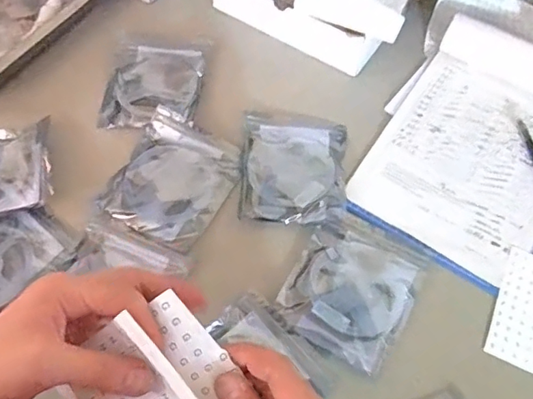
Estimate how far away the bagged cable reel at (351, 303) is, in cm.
53.2
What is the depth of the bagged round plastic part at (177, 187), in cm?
58.0
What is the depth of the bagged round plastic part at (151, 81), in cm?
64.8
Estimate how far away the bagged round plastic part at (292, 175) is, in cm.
59.3
